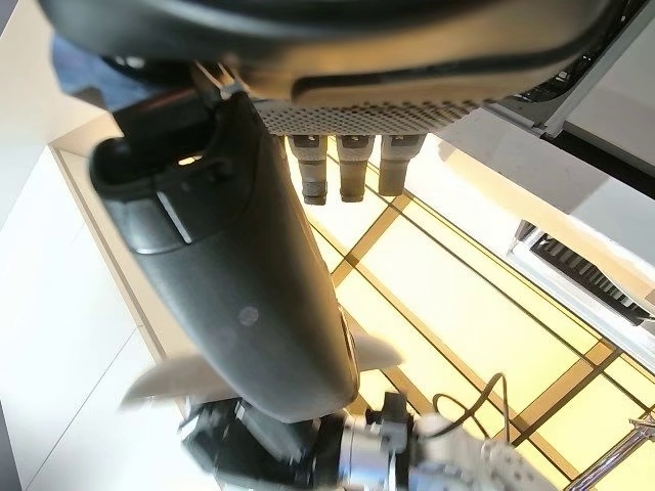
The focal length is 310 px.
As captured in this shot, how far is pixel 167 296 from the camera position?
0.200 ft

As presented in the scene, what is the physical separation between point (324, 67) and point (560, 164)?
286 mm

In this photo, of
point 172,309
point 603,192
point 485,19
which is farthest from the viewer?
point 603,192

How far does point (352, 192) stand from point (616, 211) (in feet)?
0.679

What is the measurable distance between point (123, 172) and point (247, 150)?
2.0 cm

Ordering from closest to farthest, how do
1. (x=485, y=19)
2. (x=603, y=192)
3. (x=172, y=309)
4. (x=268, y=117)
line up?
(x=485, y=19)
(x=172, y=309)
(x=268, y=117)
(x=603, y=192)

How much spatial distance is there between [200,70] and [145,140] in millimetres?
14

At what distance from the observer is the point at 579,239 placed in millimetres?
242

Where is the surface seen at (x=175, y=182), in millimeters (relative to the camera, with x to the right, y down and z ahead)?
(-23, -11, 48)

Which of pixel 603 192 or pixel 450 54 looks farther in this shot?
pixel 603 192

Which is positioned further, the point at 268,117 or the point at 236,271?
the point at 268,117

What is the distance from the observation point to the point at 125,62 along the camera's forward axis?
44 millimetres

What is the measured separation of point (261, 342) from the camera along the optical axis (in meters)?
0.069

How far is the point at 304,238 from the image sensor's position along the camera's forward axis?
67 millimetres

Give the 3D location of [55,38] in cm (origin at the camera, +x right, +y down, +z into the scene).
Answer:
(-3.8, -3.1, 4.3)

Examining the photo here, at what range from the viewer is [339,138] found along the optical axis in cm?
13.4

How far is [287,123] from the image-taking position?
3.60 inches

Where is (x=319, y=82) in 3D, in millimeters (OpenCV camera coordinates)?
(-1, -31, 54)

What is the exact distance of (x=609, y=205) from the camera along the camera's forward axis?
0.757ft

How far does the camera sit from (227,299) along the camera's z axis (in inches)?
2.39

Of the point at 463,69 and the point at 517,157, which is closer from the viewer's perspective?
the point at 463,69

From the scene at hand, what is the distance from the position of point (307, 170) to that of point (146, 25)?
0.408ft

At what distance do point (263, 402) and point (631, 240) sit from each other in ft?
0.903
